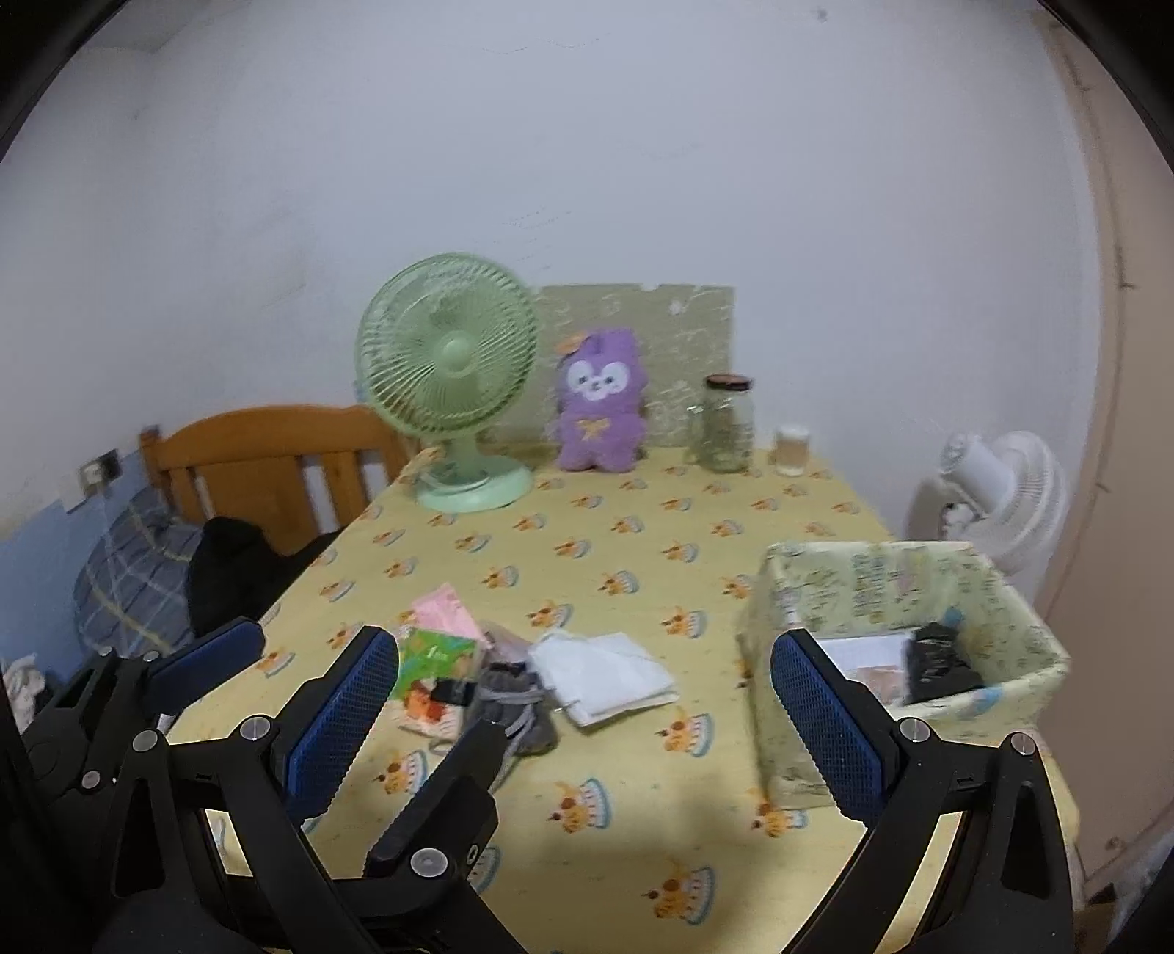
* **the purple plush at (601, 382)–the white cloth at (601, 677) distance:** 476 mm
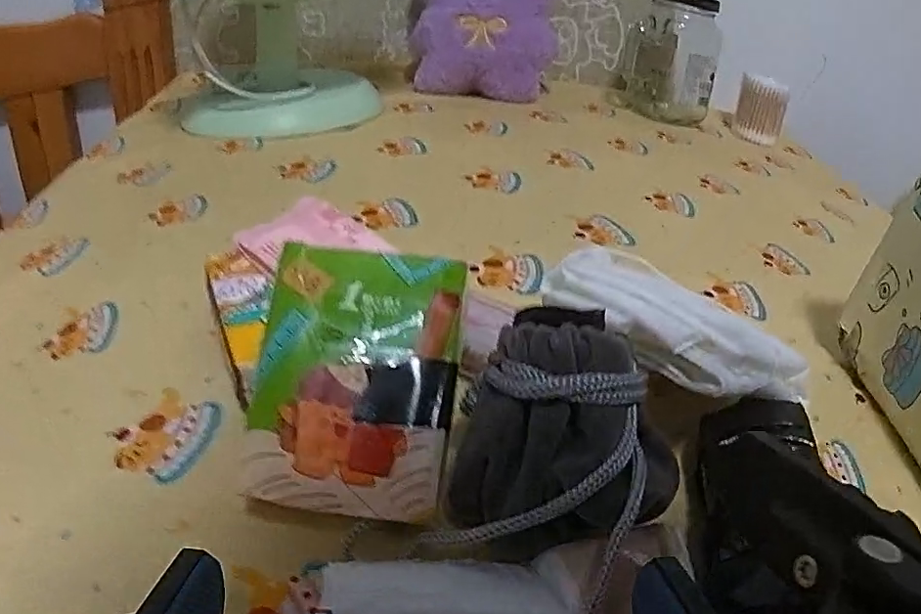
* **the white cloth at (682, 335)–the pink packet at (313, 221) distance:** 139 mm
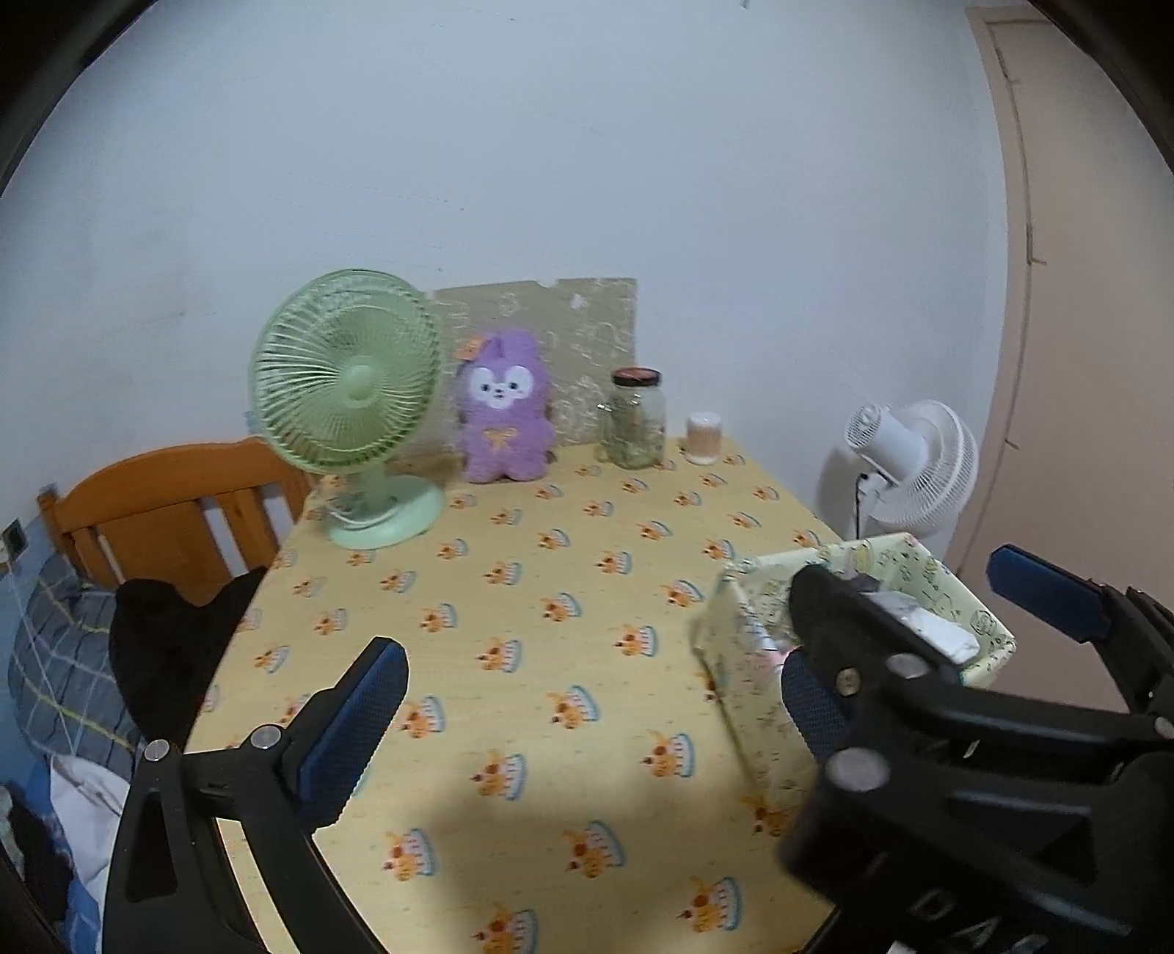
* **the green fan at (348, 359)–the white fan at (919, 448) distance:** 896 mm
